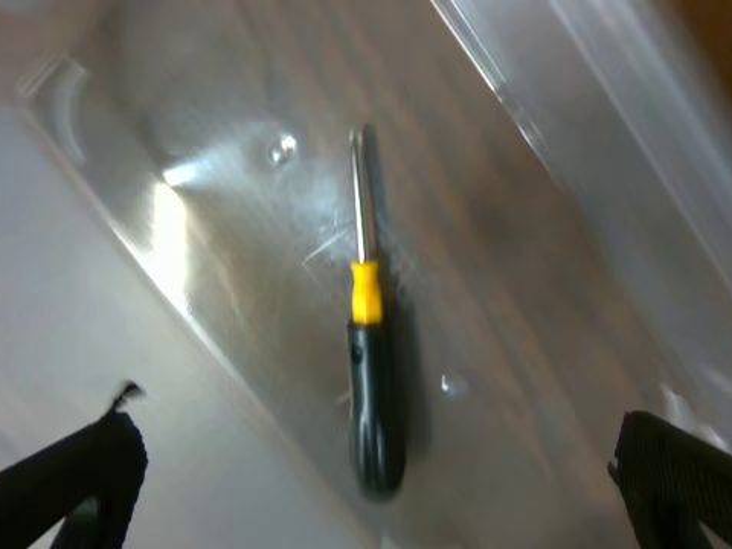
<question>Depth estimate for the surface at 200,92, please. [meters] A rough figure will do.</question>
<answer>0.20 meters</answer>
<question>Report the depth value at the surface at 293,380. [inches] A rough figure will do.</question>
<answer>9 inches</answer>
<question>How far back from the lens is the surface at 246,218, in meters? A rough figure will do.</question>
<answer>0.21 meters</answer>
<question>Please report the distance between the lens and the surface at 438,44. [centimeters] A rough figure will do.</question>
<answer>18 centimeters</answer>
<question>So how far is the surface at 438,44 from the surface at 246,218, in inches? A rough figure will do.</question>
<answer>4 inches</answer>
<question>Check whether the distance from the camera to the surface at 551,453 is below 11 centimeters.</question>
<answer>nope</answer>
